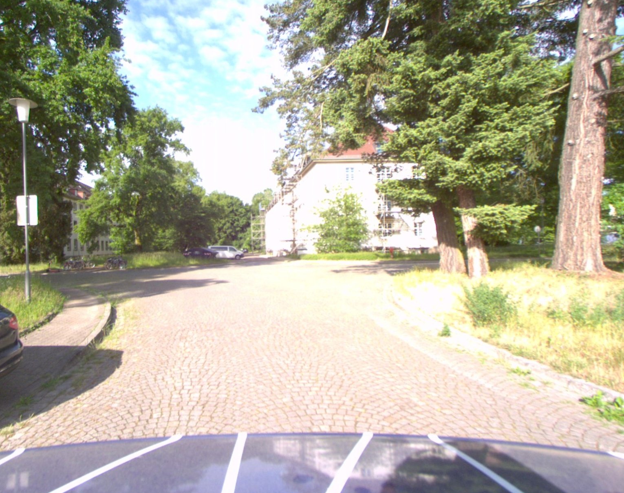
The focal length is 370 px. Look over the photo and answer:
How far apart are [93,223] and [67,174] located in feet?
77.0

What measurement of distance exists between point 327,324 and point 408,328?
5.24 ft

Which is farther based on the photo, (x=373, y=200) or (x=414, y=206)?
(x=373, y=200)

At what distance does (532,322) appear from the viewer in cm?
689

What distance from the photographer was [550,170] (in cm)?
1580

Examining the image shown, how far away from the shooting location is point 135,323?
8188 millimetres

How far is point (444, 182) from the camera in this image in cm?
1106

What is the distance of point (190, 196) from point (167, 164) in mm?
13781

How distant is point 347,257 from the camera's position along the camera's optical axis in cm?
3676

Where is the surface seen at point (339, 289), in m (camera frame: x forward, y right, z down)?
(14.67, 0.88, 1.66)

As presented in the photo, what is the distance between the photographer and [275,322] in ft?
26.8

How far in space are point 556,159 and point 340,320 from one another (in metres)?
11.2

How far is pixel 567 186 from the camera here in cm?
1186

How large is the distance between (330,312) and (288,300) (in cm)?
231

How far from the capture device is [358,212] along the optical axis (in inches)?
1591

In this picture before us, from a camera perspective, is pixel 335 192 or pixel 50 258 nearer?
pixel 50 258

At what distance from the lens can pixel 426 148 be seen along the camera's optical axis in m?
11.9

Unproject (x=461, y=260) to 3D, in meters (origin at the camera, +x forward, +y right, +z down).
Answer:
(13.89, 4.89, 0.49)

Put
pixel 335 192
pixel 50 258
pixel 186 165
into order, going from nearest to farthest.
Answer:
pixel 50 258
pixel 335 192
pixel 186 165

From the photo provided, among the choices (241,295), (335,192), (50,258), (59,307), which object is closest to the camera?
(59,307)

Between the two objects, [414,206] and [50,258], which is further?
[50,258]

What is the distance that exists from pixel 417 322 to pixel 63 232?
3691 cm

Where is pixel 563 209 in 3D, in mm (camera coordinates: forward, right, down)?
(12019, 6837, -1047)
